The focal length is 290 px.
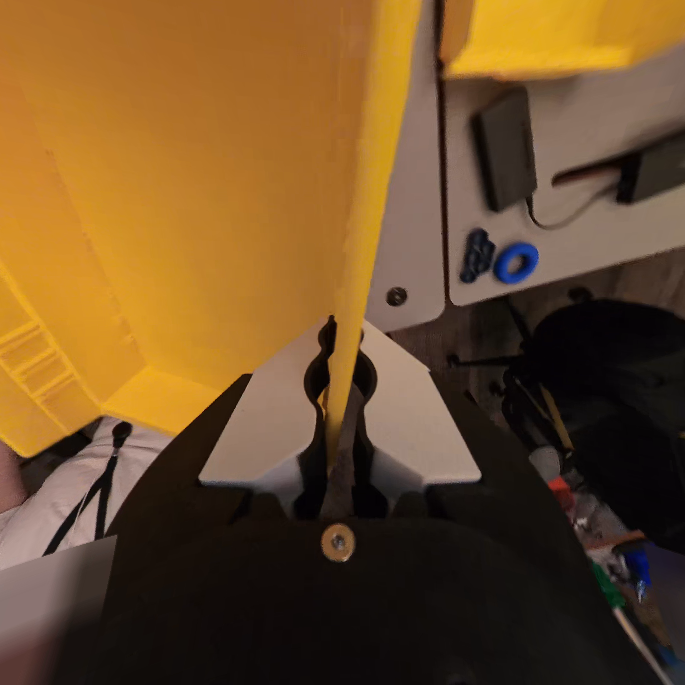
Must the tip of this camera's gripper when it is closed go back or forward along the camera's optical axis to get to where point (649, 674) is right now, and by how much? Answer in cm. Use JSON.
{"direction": "back", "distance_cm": 11.3}

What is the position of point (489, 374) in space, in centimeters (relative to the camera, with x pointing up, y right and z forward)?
(-17.5, 81.5, 159.2)

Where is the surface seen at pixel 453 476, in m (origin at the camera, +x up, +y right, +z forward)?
(-0.030, 0.025, 0.065)

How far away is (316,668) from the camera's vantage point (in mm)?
38

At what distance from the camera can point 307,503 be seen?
172 millimetres

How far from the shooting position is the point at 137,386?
9.69 inches

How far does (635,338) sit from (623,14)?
67.5cm

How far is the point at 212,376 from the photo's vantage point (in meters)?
0.244

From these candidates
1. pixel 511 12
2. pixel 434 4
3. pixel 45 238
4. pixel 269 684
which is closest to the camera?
pixel 269 684

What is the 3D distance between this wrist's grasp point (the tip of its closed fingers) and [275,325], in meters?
0.061

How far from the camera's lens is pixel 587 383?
755mm

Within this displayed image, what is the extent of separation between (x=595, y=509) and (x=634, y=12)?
11.764ft

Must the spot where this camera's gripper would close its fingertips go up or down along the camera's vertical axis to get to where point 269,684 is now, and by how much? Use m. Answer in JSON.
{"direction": "down", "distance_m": 0.057}

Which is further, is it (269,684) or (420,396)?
(420,396)

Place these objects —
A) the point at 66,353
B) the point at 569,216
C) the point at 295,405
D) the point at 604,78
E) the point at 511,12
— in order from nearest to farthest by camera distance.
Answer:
the point at 295,405
the point at 66,353
the point at 511,12
the point at 604,78
the point at 569,216

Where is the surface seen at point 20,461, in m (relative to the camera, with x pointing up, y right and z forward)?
(-0.212, -0.573, 0.511)

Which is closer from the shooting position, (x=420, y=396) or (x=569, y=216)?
(x=420, y=396)

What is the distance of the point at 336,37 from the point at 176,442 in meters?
0.147

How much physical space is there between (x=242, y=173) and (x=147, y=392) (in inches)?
7.89

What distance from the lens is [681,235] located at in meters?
0.482

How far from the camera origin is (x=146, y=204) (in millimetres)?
161

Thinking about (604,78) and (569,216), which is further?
(569,216)

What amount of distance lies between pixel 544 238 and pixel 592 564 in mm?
1944

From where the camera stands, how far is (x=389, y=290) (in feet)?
1.460

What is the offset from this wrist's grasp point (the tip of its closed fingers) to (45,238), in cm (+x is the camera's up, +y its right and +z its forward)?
(4.8, -17.3, 1.6)

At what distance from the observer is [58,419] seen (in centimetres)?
21.0

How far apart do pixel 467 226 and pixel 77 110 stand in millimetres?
441
